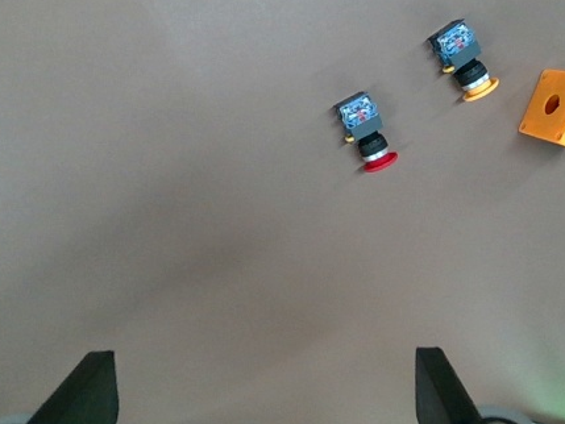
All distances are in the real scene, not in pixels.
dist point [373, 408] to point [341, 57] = 0.43 m
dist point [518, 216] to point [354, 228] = 0.19 m
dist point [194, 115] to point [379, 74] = 0.19 m
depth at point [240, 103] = 0.51 m
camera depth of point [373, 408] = 0.64 m
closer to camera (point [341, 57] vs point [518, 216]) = point [341, 57]
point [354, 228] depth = 0.56 m
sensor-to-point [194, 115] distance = 0.51 m
